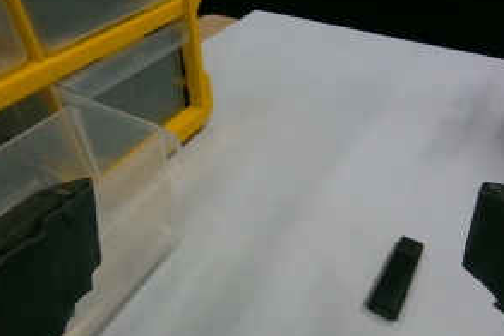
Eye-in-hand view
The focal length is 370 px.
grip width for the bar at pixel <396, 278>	1.8 centimetres.
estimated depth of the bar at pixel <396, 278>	23.0 centimetres.
